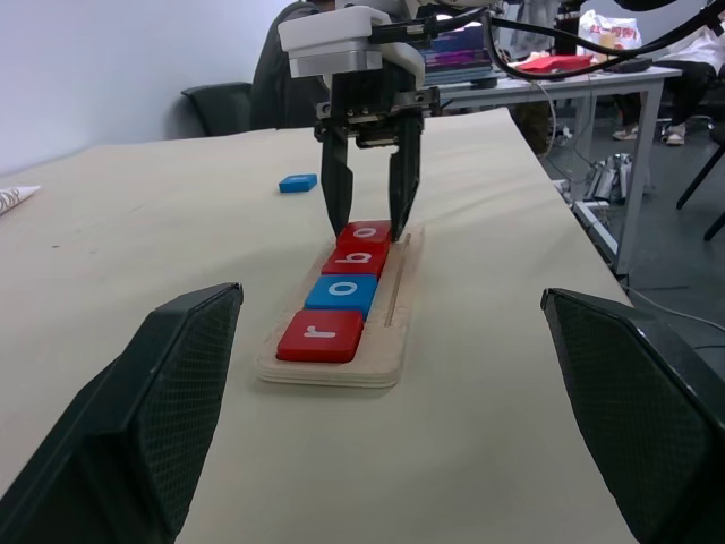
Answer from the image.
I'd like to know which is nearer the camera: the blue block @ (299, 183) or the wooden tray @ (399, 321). The wooden tray
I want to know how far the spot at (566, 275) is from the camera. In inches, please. 10.1 inches
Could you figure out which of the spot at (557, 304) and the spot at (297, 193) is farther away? The spot at (297, 193)
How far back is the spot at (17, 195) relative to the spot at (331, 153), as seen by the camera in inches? 9.1 inches
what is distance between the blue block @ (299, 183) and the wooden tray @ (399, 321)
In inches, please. 10.4 inches
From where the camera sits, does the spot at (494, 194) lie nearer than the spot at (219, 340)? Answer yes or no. No
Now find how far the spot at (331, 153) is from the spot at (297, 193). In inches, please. 7.3 inches
